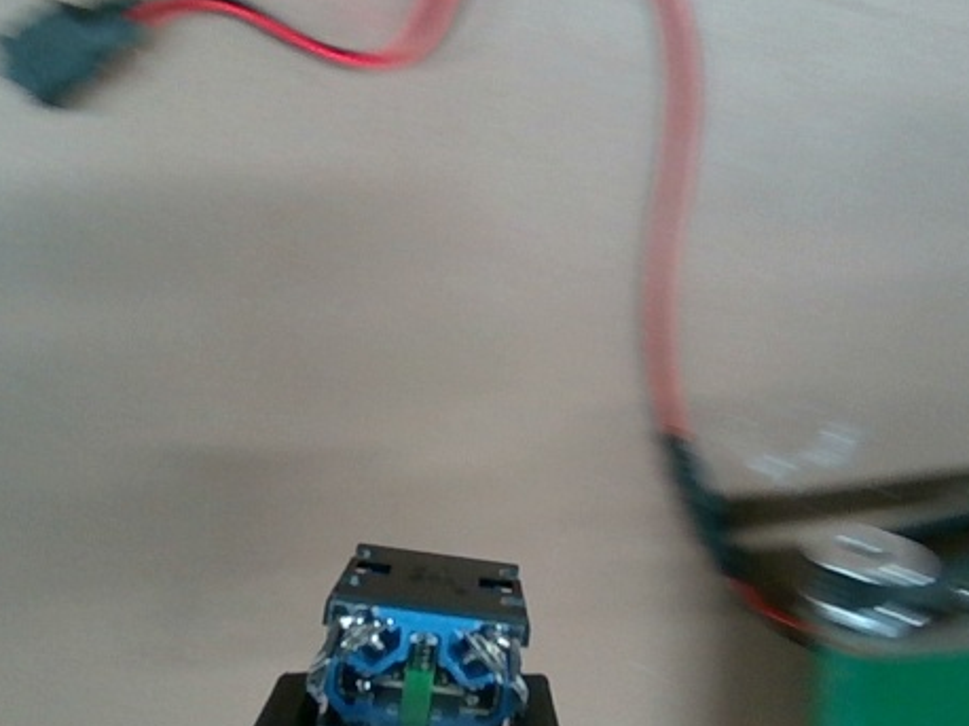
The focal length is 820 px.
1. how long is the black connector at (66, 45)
3.5 centimetres
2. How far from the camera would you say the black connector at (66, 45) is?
21.5 centimetres
